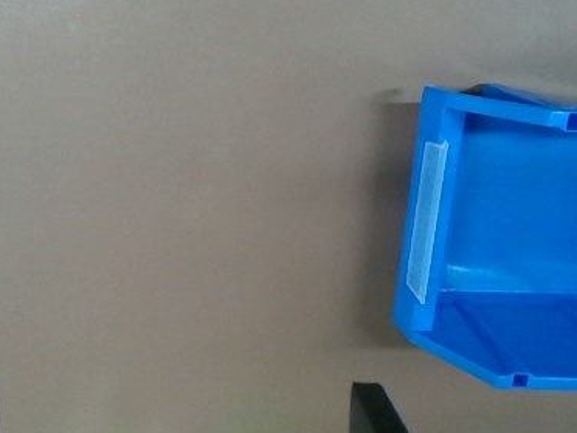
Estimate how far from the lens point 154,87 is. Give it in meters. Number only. 0.57
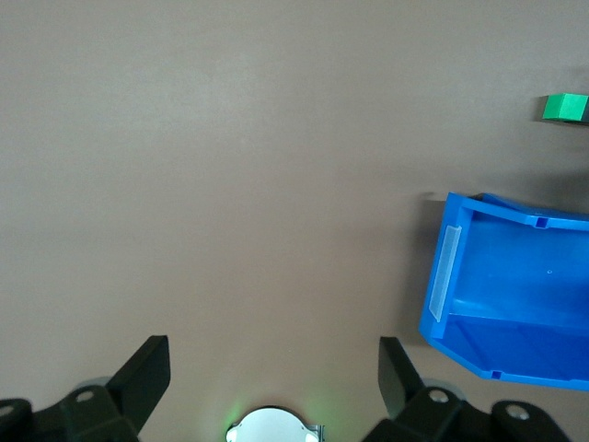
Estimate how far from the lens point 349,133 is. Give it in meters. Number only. 0.57
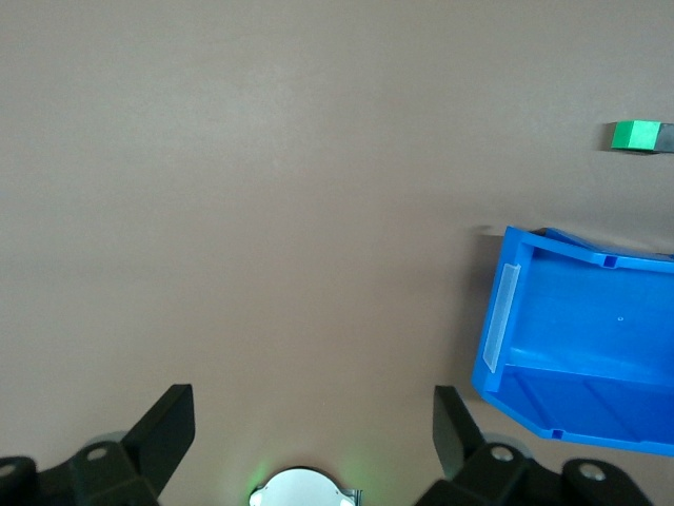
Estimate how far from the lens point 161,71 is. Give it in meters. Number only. 0.57
